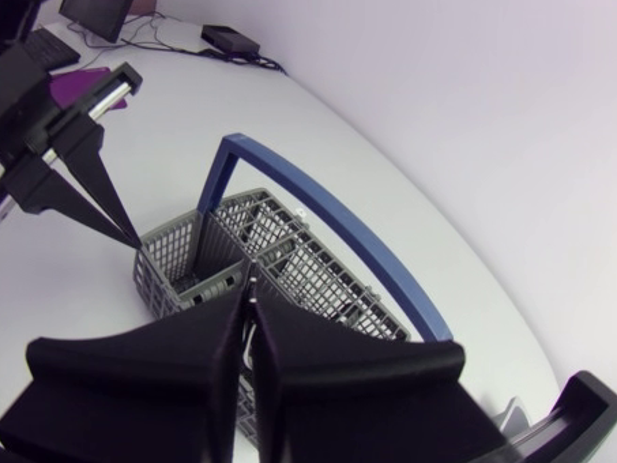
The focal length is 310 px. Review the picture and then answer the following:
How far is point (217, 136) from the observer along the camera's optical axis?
560 millimetres

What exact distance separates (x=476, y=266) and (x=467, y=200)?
0.152 metres

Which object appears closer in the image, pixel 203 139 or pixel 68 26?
pixel 203 139

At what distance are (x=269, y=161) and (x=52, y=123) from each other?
0.462 ft

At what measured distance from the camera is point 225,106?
0.651 m

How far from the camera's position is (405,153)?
75.2cm

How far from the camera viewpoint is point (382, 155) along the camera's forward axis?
2.550ft

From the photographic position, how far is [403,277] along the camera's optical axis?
171 millimetres

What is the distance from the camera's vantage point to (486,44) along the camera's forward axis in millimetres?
502

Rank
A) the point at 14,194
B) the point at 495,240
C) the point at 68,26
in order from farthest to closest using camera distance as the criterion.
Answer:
the point at 68,26 → the point at 495,240 → the point at 14,194

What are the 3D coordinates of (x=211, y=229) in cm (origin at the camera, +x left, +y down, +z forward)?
(8.9, -0.2, 27.8)

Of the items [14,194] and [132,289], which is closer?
[14,194]

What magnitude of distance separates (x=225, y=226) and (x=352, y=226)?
0.446 ft

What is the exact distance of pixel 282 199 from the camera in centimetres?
51.1

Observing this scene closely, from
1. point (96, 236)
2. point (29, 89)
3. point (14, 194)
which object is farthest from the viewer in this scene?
point (96, 236)

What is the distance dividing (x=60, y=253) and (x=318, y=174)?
18.39 inches

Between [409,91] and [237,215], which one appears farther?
[409,91]

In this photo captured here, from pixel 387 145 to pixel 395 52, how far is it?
9.70 inches

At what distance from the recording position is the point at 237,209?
0.977 feet

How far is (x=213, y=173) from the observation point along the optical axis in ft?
0.773

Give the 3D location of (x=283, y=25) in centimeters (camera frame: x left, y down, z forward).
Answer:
(5.3, -69.3, 87.8)

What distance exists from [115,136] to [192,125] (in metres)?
0.158

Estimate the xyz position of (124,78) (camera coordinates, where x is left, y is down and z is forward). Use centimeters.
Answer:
(11.9, -10.3, 16.2)
